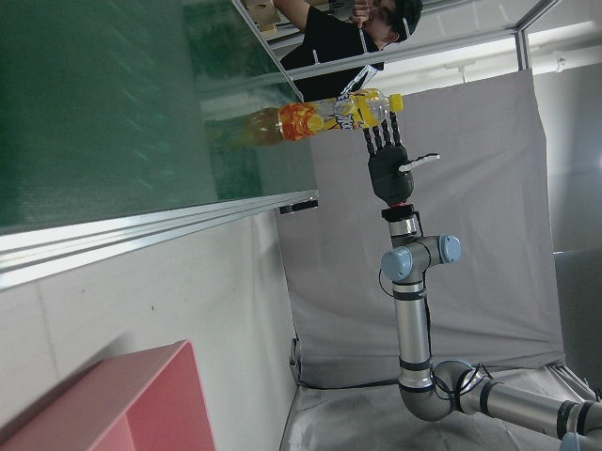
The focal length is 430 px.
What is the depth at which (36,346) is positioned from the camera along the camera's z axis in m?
0.412

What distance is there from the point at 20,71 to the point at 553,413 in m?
1.145

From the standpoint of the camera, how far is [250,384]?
101.2cm

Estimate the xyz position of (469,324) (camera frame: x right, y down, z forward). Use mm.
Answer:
(588, 349, 1522)

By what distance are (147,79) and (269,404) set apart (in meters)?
1.025

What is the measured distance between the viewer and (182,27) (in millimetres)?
350

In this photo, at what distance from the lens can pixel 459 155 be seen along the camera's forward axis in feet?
4.805

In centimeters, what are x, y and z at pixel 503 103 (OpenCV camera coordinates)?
(66.4, -40.0, 142.8)

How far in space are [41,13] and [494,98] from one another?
1.489 metres

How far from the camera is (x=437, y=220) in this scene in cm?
149.8

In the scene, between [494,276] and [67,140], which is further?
[494,276]

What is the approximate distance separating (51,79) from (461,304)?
5.018ft

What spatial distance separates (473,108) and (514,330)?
0.775 meters

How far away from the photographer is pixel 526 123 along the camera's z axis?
56.19 inches

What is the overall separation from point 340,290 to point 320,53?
892 mm

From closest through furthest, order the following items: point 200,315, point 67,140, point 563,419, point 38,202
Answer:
point 38,202
point 67,140
point 200,315
point 563,419

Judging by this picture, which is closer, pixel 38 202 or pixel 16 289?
pixel 38 202

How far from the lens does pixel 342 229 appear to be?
1.540 meters

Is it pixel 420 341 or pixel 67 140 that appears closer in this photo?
pixel 67 140

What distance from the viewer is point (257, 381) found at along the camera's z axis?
106.2 centimetres

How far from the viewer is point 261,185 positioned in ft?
1.815

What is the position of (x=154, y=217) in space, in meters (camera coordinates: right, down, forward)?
(-0.087, -0.005, 0.257)

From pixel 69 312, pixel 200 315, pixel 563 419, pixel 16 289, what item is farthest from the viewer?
pixel 563 419
